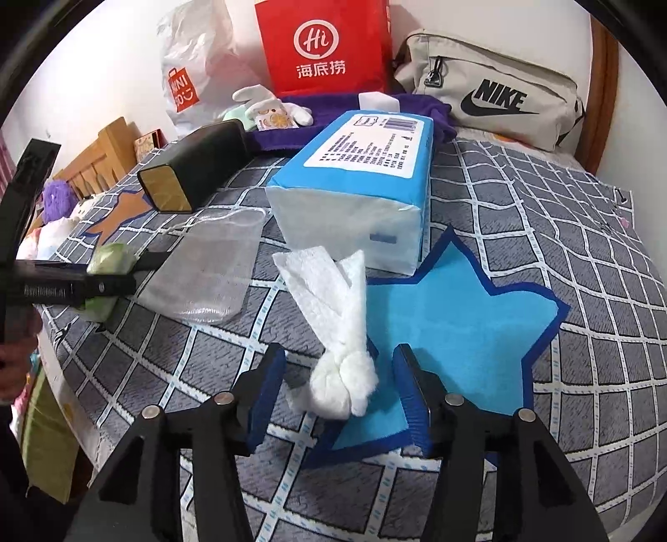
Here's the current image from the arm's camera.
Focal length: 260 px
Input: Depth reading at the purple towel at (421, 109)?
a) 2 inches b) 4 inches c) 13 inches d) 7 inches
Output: c
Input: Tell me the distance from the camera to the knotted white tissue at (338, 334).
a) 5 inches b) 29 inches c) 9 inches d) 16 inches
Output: a
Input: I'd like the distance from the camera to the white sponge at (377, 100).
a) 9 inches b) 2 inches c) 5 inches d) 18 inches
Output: a
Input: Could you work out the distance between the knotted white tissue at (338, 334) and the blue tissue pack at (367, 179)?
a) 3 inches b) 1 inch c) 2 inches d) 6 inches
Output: a
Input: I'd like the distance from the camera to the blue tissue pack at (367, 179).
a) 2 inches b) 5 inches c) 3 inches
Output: b
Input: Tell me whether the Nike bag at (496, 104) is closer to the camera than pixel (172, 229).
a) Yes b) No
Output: b
